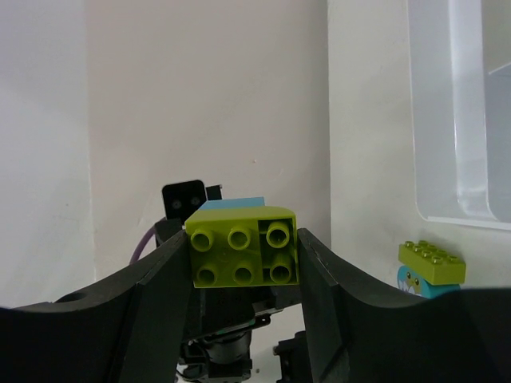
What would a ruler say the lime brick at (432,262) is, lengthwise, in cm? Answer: About 6.8 cm
